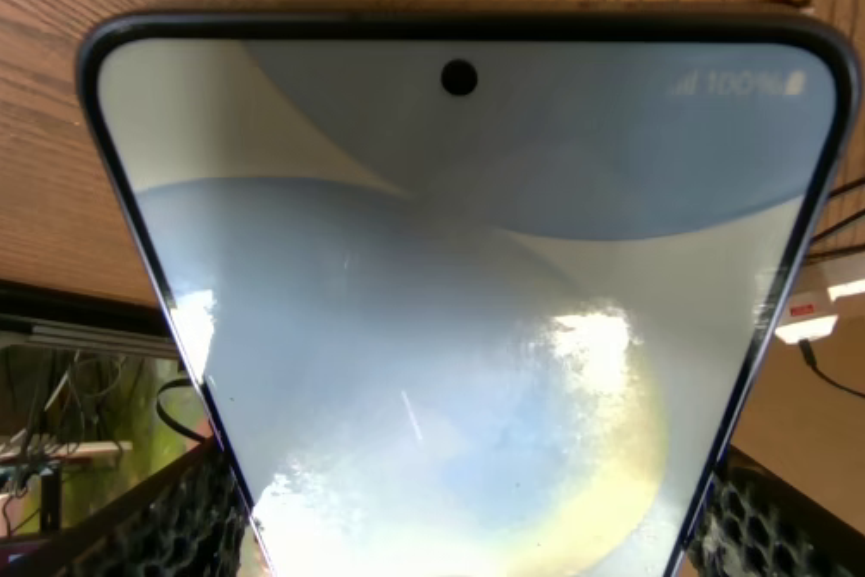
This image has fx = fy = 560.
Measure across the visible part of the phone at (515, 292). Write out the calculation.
True size ≈ 7.6 cm
Edge pixels: (160, 295), (786, 291)
Apparent size = √((786 - 160)² + (295 - 291)²) = 626 px
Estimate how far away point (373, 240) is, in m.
0.06
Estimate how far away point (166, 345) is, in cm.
40.7
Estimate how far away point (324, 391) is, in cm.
7.7
